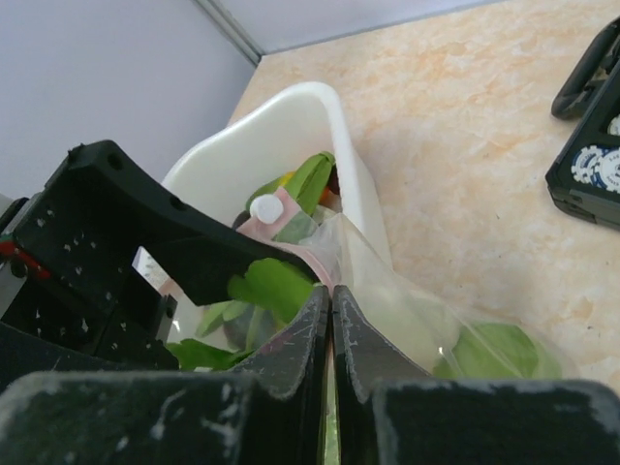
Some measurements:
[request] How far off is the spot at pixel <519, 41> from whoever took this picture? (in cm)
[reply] Roughly 52.0 centimeters from the viewpoint.
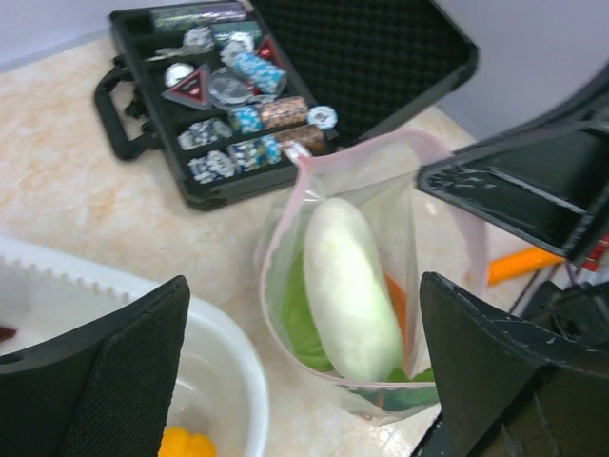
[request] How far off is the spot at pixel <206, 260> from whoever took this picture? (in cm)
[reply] Roughly 49.5 centimeters from the viewpoint.
